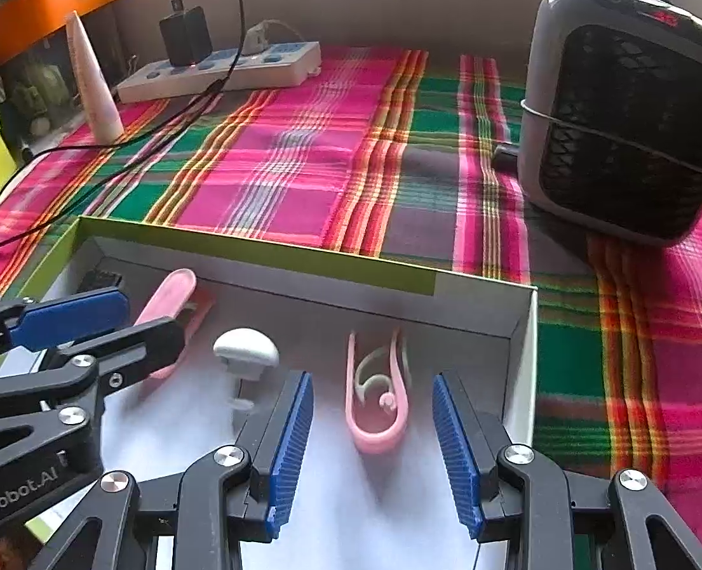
The point at (584, 256) has a depth from the camera of 179 millimetres.
Of the two, the point at (181, 206) and the point at (438, 96), the farther is the point at (438, 96).
When the point at (169, 176) and the point at (184, 77) are compared by distance to the camera, the closer is the point at (169, 176).
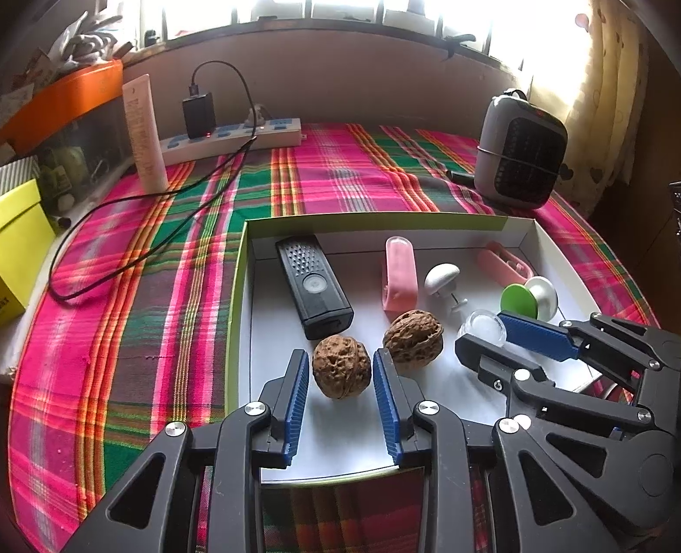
The point at (180, 247) has a depth from the camera of 191 millimetres.
Of the two, the point at (212, 135) and the point at (402, 91), the farther is the point at (402, 91).
When the point at (383, 466) and the point at (392, 327) are compared by distance to the camera, the closer is the point at (383, 466).
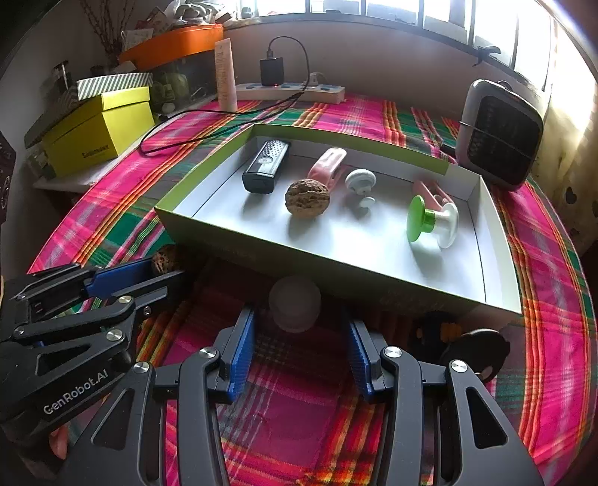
The point at (342, 408) has a depth from the camera of 93 millimetres.
Of the two, the point at (403, 194) and the point at (162, 151), the farther is the point at (162, 151).
When the point at (447, 232) and the point at (436, 165) are compared by distance to the camera, the closer is the point at (447, 232).
